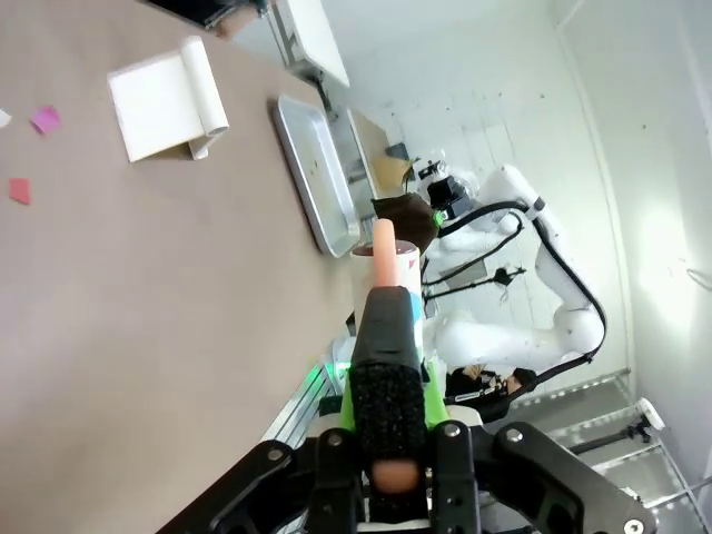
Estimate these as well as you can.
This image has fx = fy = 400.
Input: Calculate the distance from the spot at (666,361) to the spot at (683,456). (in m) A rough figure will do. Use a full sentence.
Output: The direct distance between the spot at (666,361) and the spot at (683,456) works out to 0.8 metres.
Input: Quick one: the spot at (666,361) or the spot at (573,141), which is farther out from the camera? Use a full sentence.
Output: As for the spot at (573,141) and the spot at (666,361), the farther away is the spot at (573,141).
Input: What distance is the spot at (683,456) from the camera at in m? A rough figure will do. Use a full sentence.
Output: From the look of it, the spot at (683,456) is 2.4 metres from the camera.
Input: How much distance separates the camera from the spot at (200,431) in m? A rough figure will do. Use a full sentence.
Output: The distance between the lens and the spot at (200,431) is 0.4 metres.
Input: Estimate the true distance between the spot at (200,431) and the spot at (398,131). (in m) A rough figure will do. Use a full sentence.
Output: The distance separating the spot at (200,431) and the spot at (398,131) is roughly 3.9 metres.
